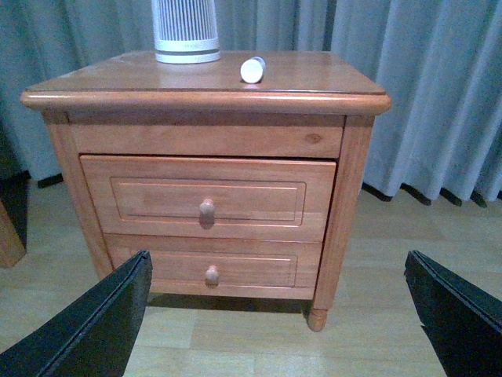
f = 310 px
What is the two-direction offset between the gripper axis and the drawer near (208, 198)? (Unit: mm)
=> The gripper should go 75 millimetres to the left and 178 millimetres down.
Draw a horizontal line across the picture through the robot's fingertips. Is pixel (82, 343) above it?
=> No.
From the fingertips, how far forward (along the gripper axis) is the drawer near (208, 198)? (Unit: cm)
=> The drawer near (208, 198) is 33.3 centimetres ahead.
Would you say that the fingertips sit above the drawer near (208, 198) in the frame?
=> No.
